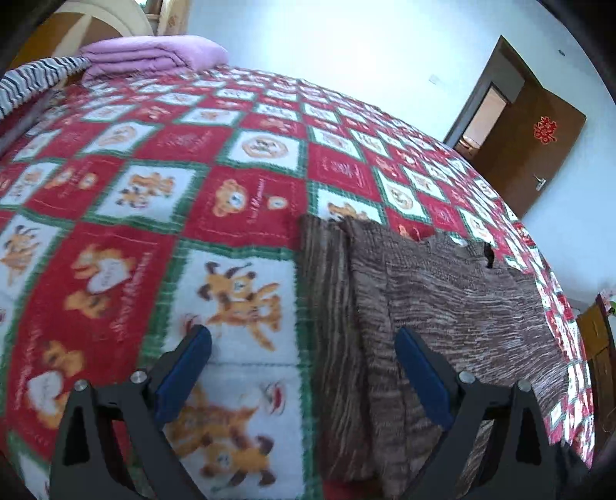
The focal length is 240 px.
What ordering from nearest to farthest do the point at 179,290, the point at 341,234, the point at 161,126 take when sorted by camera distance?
the point at 179,290 → the point at 341,234 → the point at 161,126

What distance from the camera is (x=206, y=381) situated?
3.86 inches

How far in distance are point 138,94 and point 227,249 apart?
0.465m

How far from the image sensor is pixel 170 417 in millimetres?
61

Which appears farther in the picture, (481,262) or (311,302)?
(481,262)

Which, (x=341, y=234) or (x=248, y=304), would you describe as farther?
(x=341, y=234)

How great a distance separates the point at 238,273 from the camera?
0.146 metres

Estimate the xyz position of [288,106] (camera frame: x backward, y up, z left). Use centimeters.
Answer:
(-42.7, 33.5, 2.6)

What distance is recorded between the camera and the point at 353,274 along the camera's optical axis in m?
0.150

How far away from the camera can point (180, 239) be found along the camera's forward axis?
0.483 ft

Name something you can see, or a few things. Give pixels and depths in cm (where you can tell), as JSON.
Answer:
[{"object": "blanket", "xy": [153, 215], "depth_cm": 15.1}, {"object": "door", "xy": [528, 146]}, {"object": "red-checked cartoon bedspread", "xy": [153, 184], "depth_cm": 16.9}, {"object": "folded quilt", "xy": [153, 53]}, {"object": "brown marled knit garment", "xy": [442, 292], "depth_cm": 18.2}]

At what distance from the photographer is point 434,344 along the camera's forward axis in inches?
5.54

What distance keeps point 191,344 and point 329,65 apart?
1.998 meters

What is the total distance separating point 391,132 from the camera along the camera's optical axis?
592 millimetres

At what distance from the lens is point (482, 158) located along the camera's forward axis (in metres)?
2.089

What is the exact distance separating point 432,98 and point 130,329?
2456mm

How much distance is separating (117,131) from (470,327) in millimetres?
461

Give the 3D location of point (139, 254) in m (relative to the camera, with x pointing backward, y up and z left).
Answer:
(-0.129, 0.005, 0.106)
